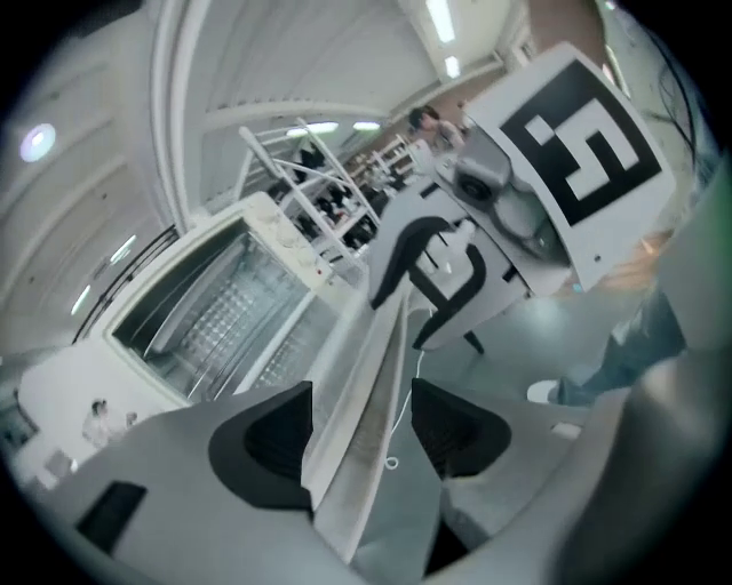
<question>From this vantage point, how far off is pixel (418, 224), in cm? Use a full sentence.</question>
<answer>In this image, the depth of pixel (418, 224) is roughly 12.4 cm.</answer>
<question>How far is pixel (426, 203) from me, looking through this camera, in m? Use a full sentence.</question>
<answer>The camera is separated from pixel (426, 203) by 0.118 m.</answer>
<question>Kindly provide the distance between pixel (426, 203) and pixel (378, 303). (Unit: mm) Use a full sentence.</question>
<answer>Pixel (378, 303) lies at a distance from pixel (426, 203) of about 90 mm.</answer>
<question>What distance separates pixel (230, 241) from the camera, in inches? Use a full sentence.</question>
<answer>Pixel (230, 241) has a depth from the camera of 11.8 in.</answer>
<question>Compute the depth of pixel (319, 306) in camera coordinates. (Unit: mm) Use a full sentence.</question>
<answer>From the viewpoint of this photo, pixel (319, 306) is 361 mm away.</answer>
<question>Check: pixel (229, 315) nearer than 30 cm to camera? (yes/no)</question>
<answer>no</answer>
